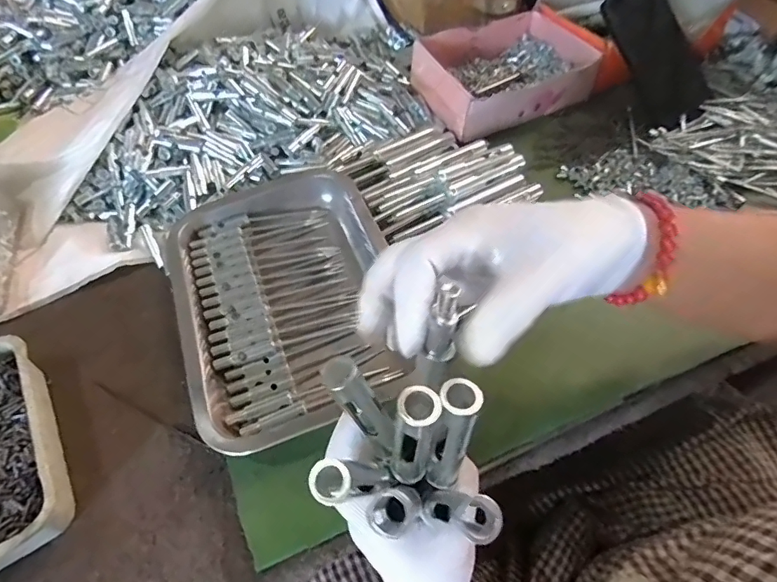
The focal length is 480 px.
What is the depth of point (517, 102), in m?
0.532
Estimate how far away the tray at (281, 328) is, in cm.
42.6
